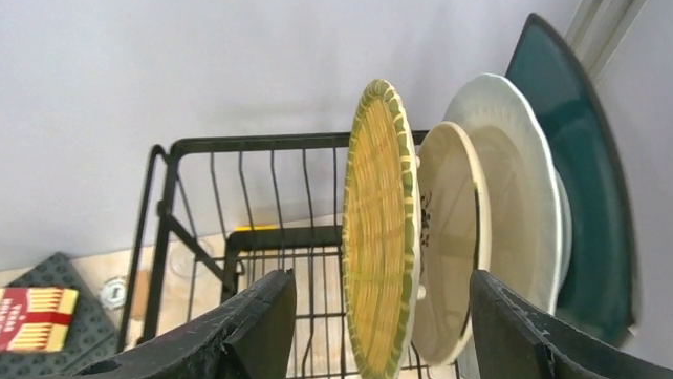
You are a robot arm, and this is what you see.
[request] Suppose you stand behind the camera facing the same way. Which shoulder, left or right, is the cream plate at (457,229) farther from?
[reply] left
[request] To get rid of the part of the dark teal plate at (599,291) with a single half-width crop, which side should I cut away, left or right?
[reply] right
